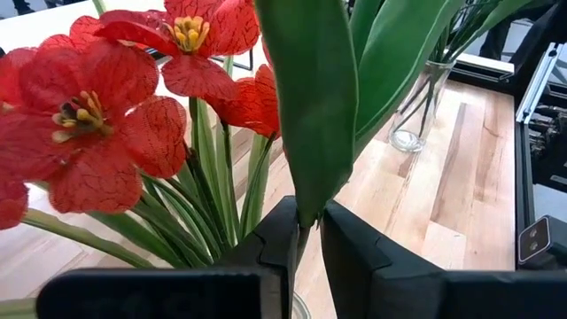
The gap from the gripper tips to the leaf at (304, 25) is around 7 cm.
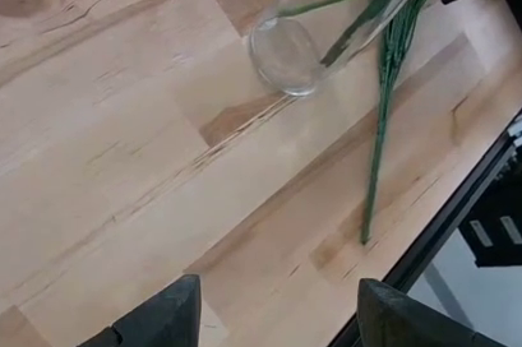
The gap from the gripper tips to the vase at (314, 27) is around 23 cm.
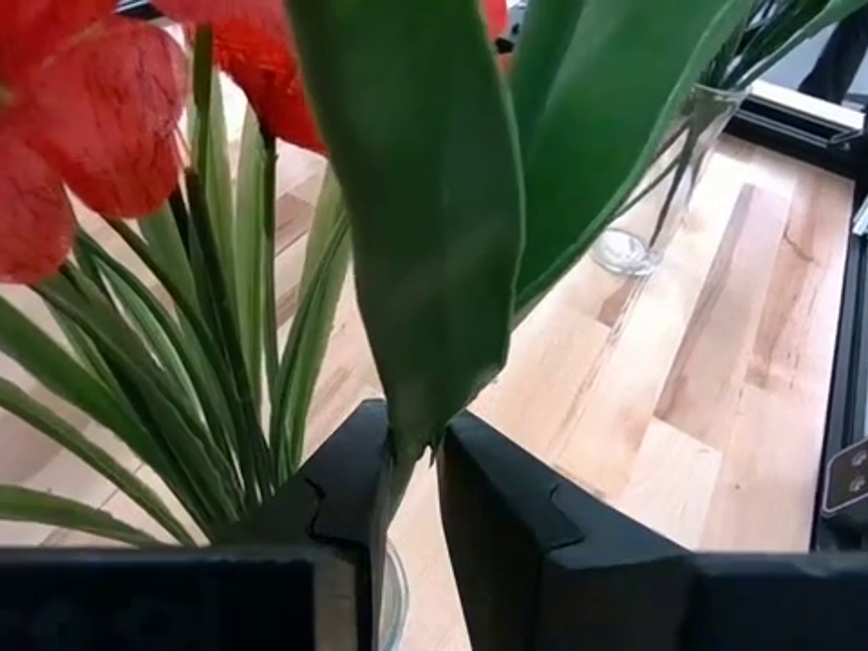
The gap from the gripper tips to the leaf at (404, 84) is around 7 cm.
